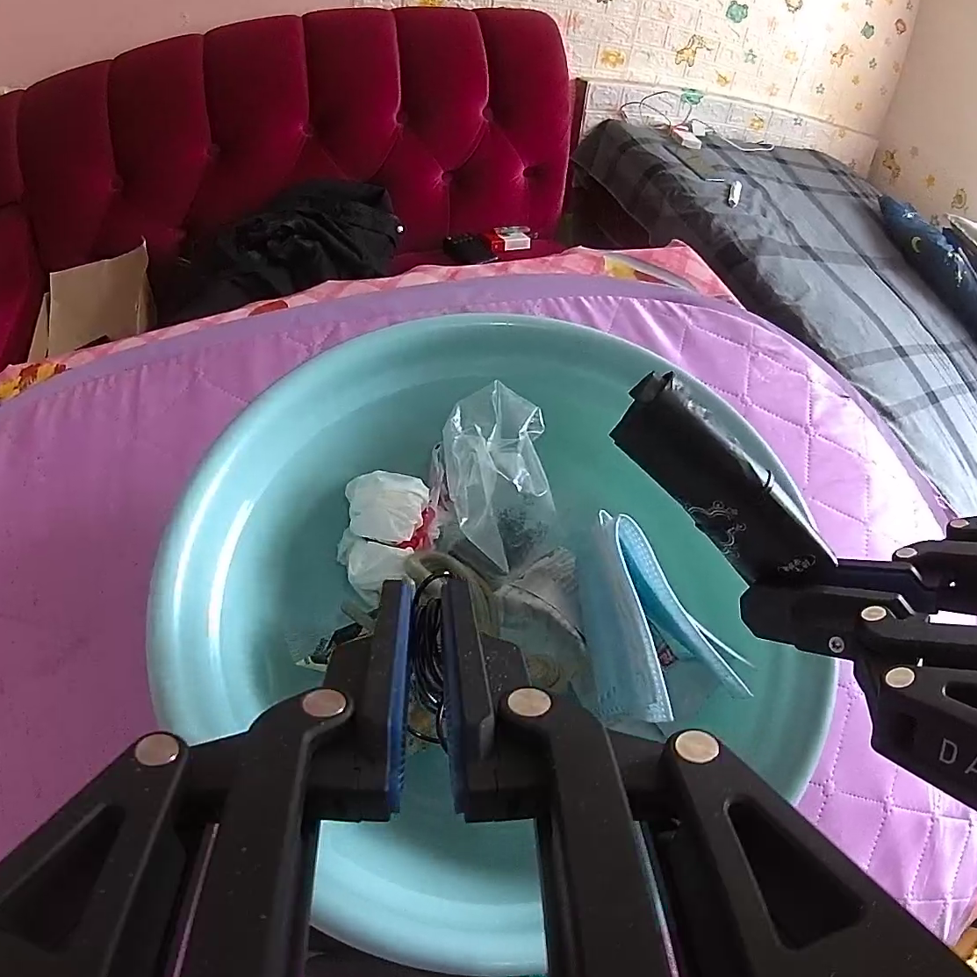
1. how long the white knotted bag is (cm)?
6.2
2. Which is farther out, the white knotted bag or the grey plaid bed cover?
grey plaid bed cover
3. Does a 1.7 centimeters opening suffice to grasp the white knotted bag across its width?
no
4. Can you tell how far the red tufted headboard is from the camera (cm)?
82.2
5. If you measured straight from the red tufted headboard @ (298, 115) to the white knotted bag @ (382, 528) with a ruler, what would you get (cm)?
89.7
